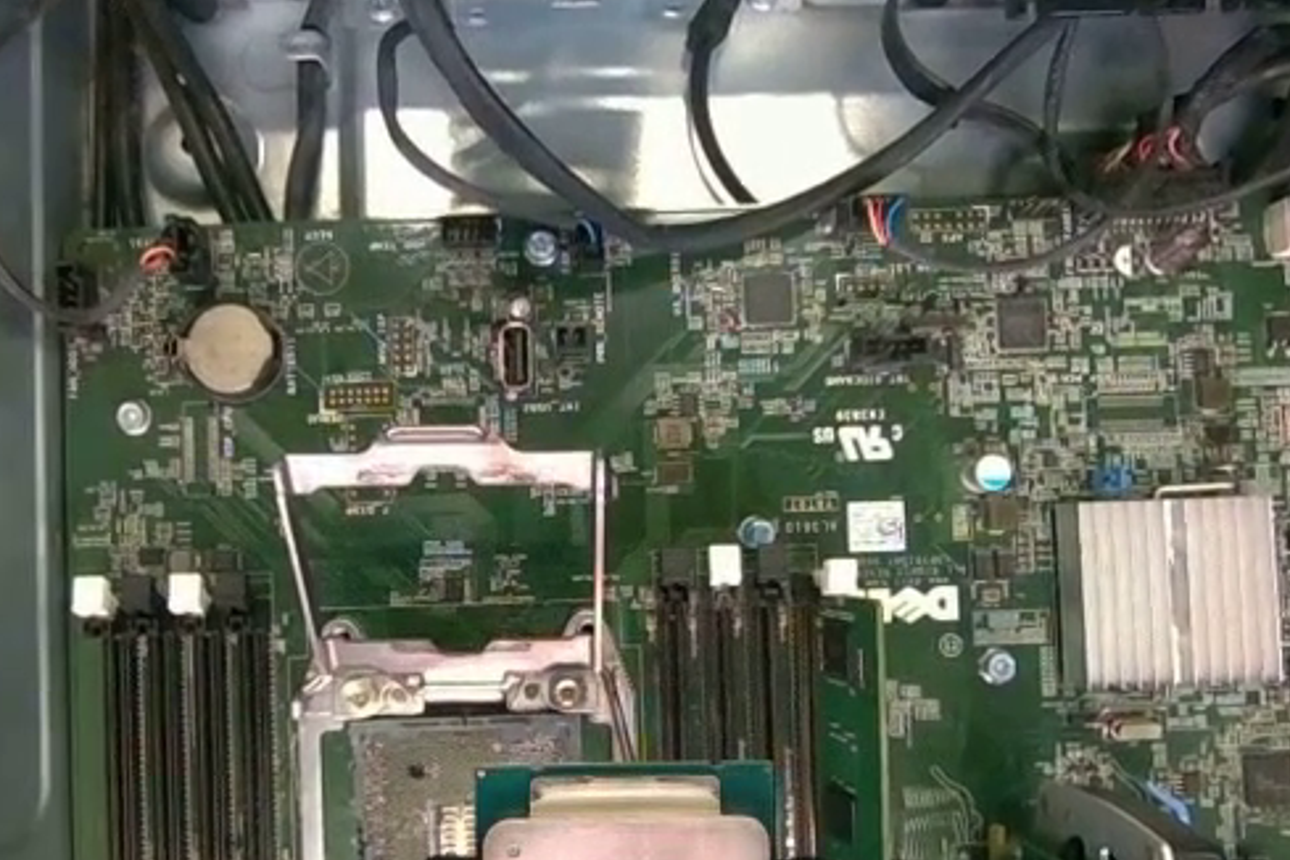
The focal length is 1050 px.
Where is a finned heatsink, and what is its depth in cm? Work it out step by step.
Pixel: (1167, 579)
Endpoints: (1062, 599), (1278, 588)
Size in pixels = √((1278 − 1062)² + (599 − 588)²) = 216 px
True size ≈ 4.5 cm
Distance from the camera = focal length × true size / size in pixels = 1050 × 4.5 / 216 = 21.9 cm
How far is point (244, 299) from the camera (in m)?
0.239
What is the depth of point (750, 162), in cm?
25.4
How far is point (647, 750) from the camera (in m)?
0.234
